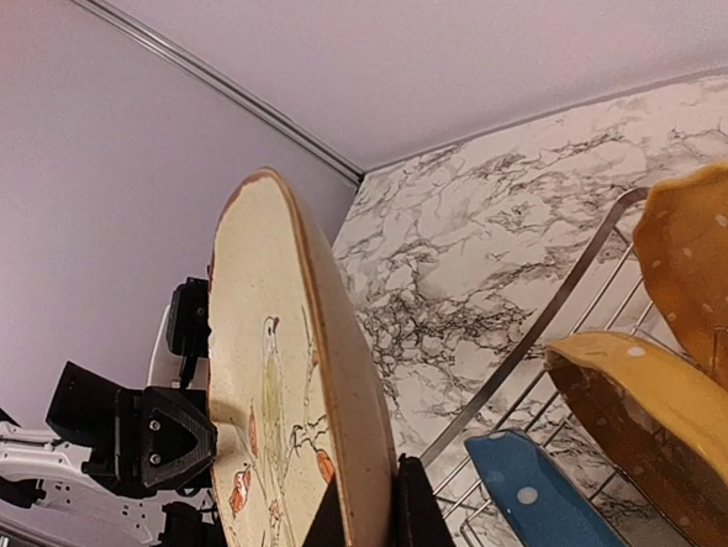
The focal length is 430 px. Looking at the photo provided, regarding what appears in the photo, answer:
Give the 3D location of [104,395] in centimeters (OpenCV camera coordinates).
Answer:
(-20.6, 9.8, 28.5)

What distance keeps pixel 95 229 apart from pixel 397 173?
1.897ft

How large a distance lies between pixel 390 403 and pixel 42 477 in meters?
0.431

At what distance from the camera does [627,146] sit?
1.252 ft

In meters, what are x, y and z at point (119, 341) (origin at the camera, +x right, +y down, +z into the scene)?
(-0.458, 0.129, 0.700)

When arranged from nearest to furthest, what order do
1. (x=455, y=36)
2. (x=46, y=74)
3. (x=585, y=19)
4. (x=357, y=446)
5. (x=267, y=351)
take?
1. (x=357, y=446)
2. (x=267, y=351)
3. (x=585, y=19)
4. (x=455, y=36)
5. (x=46, y=74)

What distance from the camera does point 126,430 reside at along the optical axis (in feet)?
0.773

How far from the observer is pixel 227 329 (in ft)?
0.650

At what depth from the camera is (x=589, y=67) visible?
0.427 metres

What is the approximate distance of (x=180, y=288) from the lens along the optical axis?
269 millimetres

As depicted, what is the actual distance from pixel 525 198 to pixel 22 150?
847 millimetres

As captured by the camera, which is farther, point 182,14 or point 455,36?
point 182,14

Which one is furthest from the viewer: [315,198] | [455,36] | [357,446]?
[315,198]

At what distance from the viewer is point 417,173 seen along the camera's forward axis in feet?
2.360

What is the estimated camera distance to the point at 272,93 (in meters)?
0.789

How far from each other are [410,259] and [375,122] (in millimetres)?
293

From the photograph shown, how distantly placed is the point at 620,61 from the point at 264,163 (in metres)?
0.695

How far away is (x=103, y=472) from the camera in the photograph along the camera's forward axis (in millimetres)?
316

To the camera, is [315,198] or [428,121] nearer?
[428,121]

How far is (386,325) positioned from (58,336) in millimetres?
596

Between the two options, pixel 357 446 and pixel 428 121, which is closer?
pixel 357 446

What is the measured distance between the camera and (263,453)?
159mm

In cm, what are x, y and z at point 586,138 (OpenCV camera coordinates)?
(26.2, -15.7, 43.6)
